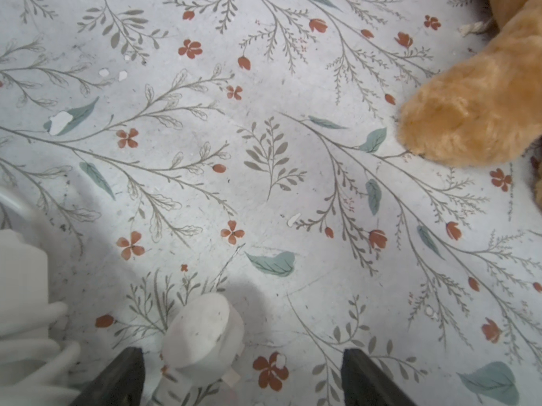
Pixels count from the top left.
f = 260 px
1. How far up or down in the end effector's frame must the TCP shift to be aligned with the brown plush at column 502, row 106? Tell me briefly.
It's 2.9 inches up in the gripper's frame.
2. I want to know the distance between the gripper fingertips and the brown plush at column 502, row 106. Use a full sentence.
The gap from the gripper tips to the brown plush at column 502, row 106 is around 7.2 inches.
